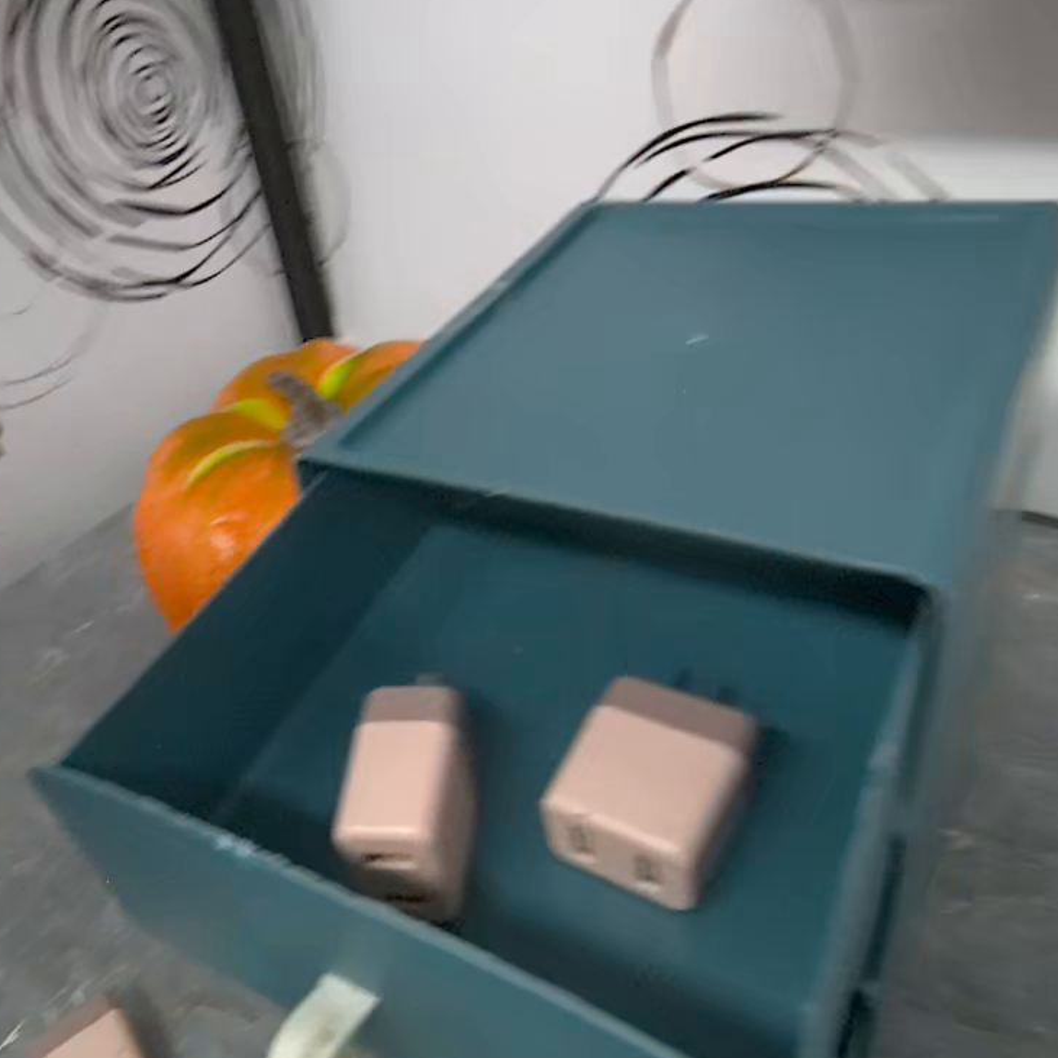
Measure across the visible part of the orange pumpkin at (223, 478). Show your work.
Physical span ≈ 17.2 cm
Edges: (142, 571), (342, 345)
Apparent span = √((342 − 142)² + (571 − 345)²) = 302 px
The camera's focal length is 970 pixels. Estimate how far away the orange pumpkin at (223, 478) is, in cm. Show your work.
Depth = focal length × physical span / apparent span = 970 × 17.2 / 302 = 55.2 cm
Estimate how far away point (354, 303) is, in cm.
92.1
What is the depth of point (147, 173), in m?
0.795
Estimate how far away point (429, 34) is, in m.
0.723
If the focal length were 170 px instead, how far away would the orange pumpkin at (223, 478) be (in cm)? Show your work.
Depth = focal length × physical span / apparent span = 170 × 17.2 / 302 = 9.7 cm
